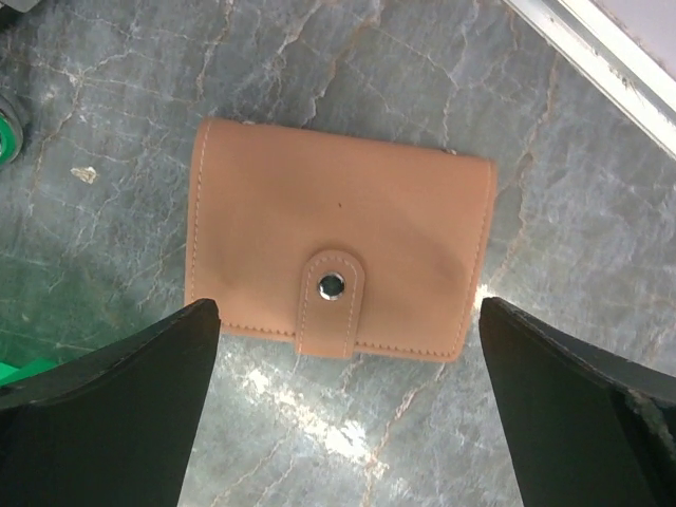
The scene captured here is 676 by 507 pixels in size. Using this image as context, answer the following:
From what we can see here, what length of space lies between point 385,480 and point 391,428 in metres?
0.02

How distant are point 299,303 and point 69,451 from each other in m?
0.10

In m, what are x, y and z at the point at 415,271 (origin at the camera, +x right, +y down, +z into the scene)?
(0.028, 0.007, 0.163)

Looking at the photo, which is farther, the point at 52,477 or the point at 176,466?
the point at 176,466

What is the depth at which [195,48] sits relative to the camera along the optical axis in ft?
0.56

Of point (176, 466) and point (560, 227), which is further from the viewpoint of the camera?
point (560, 227)

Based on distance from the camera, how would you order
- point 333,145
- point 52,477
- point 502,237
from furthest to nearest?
1. point 502,237
2. point 333,145
3. point 52,477

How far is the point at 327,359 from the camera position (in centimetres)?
18.8

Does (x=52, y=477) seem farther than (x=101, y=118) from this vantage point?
No

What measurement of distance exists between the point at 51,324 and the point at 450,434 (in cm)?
17.1

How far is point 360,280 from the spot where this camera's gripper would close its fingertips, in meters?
0.01

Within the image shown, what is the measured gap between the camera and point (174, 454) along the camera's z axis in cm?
11.4

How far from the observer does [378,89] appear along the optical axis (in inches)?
6.74

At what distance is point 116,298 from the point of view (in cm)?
18.6

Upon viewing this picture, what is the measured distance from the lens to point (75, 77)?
173 millimetres

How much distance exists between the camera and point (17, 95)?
0.17 metres

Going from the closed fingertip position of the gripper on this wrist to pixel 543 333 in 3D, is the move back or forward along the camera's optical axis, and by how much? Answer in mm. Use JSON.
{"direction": "back", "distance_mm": 43}

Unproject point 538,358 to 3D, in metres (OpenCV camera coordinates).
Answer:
(0.046, 0.024, 0.102)

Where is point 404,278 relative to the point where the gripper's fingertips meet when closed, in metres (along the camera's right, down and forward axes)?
(0.020, -0.009, 0.014)

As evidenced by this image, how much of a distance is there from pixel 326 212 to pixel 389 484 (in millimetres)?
123

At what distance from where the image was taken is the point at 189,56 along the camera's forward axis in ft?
0.56

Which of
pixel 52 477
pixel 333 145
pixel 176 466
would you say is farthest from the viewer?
pixel 333 145

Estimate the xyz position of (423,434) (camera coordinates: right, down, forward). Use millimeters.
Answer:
(36, 77, 192)

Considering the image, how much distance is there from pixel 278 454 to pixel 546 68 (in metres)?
0.19

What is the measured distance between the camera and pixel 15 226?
18.2cm

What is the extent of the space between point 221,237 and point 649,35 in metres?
0.17

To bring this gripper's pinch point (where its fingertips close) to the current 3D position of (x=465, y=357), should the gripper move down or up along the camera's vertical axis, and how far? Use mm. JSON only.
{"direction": "down", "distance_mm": 25}
